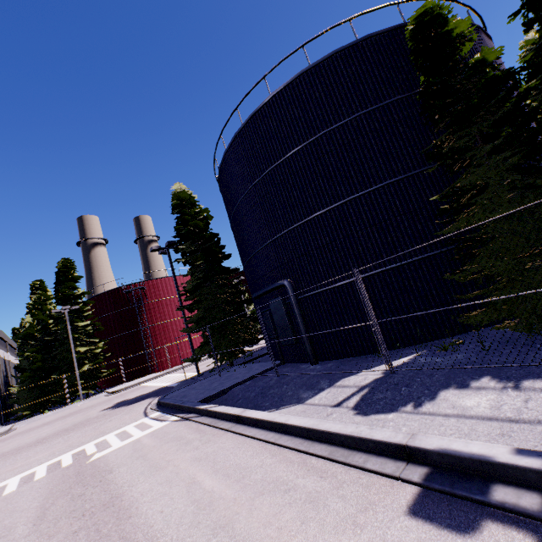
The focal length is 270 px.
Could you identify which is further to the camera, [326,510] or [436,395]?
[436,395]

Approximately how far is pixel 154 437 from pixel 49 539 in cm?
409

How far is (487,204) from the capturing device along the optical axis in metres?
7.87

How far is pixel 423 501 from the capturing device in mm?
3275

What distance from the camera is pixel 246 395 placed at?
34.9 ft

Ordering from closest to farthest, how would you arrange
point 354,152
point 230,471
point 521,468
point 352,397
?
point 521,468 → point 230,471 → point 352,397 → point 354,152

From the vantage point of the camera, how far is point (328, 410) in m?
7.34

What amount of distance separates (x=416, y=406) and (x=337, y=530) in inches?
142

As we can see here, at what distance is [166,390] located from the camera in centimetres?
1825

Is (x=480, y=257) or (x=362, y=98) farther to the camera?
(x=362, y=98)

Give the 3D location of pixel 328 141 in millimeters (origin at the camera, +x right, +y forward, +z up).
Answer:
(2386, 11312, 5426)

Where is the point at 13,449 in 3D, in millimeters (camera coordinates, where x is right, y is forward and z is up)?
(-13738, 14484, -9528)

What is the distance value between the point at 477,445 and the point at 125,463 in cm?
835

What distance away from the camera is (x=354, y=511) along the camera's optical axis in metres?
3.44

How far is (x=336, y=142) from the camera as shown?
440 inches

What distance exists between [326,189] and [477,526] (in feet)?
34.4

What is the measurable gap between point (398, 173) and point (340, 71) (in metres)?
5.03

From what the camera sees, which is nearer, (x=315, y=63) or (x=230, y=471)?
(x=230, y=471)

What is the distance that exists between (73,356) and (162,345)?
9570mm

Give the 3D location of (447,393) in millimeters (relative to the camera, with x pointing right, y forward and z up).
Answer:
(3802, 5836, -2635)

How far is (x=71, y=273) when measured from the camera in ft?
109

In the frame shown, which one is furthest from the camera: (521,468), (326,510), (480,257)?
(480,257)

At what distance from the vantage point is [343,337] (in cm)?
1116
